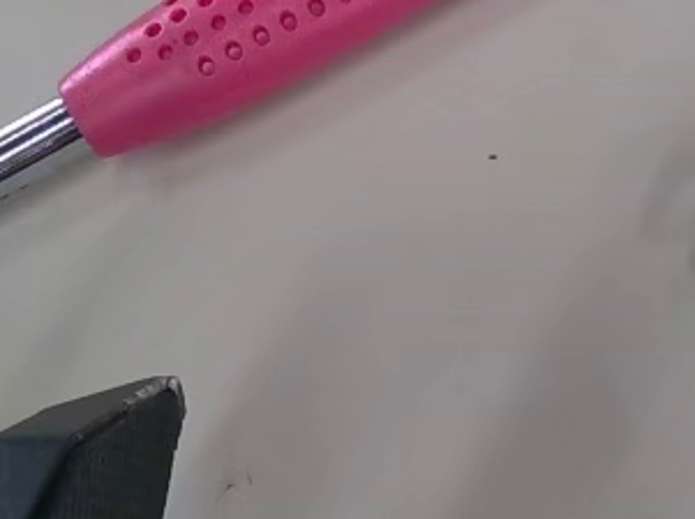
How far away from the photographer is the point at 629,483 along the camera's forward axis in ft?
0.418

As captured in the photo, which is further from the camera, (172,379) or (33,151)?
(33,151)

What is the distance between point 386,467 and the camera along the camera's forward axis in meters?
0.134

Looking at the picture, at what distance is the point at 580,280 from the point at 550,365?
1.4 cm

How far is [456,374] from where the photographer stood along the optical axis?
0.137m

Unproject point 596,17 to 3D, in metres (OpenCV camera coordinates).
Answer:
(0.042, -0.040, 0.151)

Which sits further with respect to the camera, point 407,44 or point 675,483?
point 407,44

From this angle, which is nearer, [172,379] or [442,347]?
[172,379]

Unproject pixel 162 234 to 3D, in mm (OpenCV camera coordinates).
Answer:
(-30, -4, 152)

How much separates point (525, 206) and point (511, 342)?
22 millimetres

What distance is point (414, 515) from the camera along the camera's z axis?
0.131 metres

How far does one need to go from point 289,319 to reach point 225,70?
0.135ft

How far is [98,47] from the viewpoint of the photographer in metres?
0.152

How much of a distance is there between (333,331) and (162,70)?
1.95 inches

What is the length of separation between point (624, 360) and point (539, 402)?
0.014m

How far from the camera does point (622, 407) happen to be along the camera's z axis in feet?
0.432

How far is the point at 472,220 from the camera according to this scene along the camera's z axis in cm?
14.4

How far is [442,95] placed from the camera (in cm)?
15.2

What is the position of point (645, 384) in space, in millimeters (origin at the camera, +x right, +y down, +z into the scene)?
(45, 19, 132)

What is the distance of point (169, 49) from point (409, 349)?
0.061 meters

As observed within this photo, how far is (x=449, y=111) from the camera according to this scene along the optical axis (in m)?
0.151
